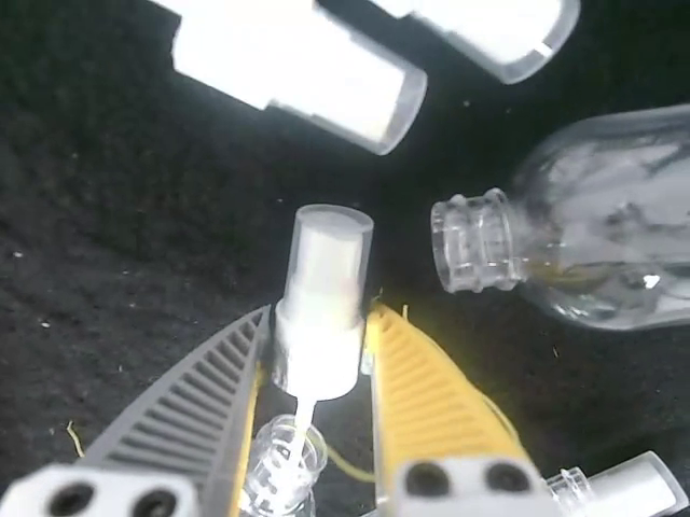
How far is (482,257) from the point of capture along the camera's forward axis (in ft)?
0.31

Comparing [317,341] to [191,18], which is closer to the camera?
[191,18]

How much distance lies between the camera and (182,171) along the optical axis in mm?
118

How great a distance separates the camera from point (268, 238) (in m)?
0.13

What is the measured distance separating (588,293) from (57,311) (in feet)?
0.44

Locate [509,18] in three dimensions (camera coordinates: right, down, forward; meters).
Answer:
(0.031, -0.041, 0.086)

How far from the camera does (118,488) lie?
0.233 feet

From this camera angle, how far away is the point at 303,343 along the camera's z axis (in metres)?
0.12

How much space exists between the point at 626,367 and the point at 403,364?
0.08 m

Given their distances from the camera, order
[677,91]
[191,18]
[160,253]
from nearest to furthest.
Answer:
[191,18] < [677,91] < [160,253]

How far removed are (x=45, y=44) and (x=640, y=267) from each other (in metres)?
0.13

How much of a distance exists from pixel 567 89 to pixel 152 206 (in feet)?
0.33

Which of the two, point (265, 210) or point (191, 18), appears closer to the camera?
point (191, 18)

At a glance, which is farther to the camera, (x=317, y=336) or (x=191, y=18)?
(x=317, y=336)

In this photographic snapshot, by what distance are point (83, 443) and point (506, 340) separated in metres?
0.14

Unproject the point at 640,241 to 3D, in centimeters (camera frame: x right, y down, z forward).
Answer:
(5.4, -0.2, 8.7)

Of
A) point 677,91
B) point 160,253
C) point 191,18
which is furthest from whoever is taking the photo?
point 160,253

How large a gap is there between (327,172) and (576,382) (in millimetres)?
97

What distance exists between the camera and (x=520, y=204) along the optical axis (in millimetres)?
94

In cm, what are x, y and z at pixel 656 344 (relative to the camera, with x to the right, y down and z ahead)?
(9.1, 2.6, 13.9)

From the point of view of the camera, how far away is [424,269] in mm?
129

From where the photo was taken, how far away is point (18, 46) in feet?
0.35

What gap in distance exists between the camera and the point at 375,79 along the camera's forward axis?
0.09m
